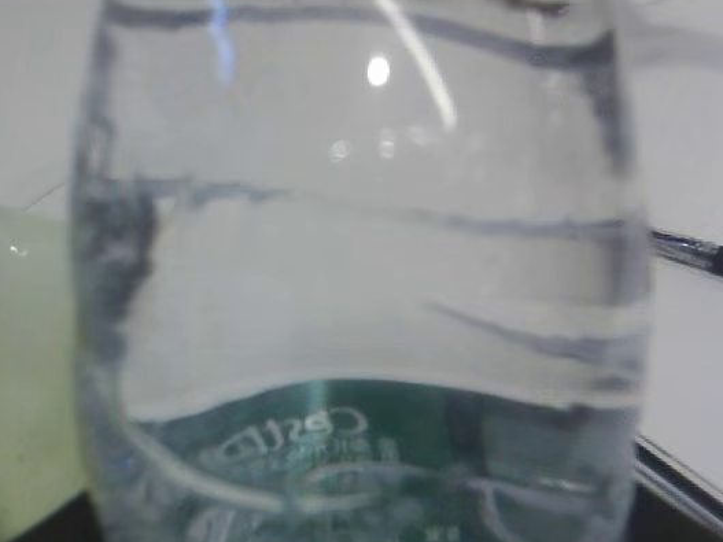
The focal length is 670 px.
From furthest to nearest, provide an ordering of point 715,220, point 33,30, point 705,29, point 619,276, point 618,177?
point 33,30
point 705,29
point 618,177
point 715,220
point 619,276

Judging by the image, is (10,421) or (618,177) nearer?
(10,421)

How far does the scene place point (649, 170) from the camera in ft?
1.09

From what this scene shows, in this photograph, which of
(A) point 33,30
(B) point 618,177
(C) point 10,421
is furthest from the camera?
(A) point 33,30

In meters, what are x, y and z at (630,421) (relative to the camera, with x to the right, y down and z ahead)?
(0.086, 0.048, 0.221)

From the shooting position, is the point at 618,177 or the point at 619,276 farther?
the point at 618,177

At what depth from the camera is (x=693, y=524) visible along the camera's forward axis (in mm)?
76

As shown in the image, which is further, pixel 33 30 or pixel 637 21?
pixel 33 30

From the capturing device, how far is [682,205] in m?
0.31

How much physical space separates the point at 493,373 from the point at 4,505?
0.526ft

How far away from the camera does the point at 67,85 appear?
467mm

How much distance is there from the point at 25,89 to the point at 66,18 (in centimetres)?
14.9

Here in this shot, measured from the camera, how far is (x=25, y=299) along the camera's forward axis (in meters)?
0.24

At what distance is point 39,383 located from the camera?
0.779 feet

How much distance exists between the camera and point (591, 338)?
0.25 m

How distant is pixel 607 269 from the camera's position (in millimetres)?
277

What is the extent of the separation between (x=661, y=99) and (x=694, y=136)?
4.4 centimetres

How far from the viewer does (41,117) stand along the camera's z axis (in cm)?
43.1

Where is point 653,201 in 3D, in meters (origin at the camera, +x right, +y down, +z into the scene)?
(0.134, -0.032, 0.313)

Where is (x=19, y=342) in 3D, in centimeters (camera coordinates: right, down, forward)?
(-12.1, 2.5, 24.0)

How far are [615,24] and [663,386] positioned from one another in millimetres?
340

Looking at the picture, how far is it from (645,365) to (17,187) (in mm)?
322

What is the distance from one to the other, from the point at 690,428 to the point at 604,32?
1.103 ft
